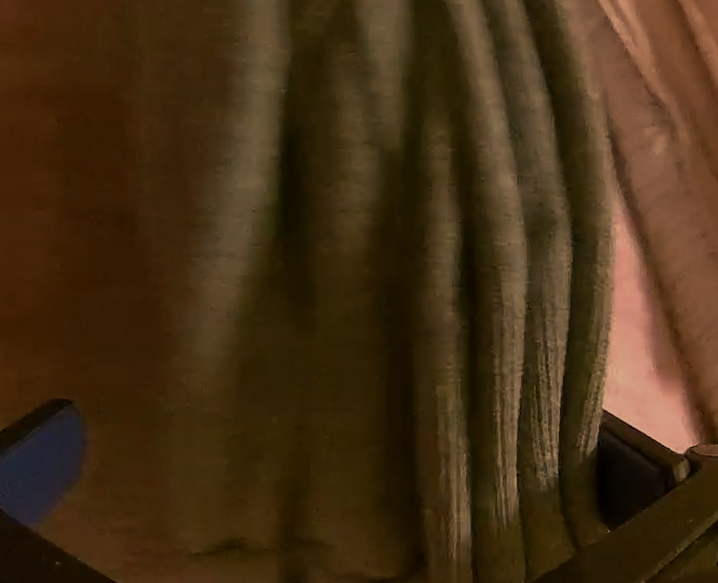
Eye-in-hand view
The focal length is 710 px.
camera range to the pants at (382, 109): 12.5 cm
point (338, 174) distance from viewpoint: 12.6 cm
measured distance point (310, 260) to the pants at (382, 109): 3.0 cm
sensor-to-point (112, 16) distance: 23.9 cm
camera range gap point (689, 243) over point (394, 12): 44.0 cm
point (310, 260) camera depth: 13.1 cm
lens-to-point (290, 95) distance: 13.0 cm
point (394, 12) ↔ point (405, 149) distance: 2.6 cm
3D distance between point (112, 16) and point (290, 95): 14.9 cm
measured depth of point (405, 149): 12.7 cm
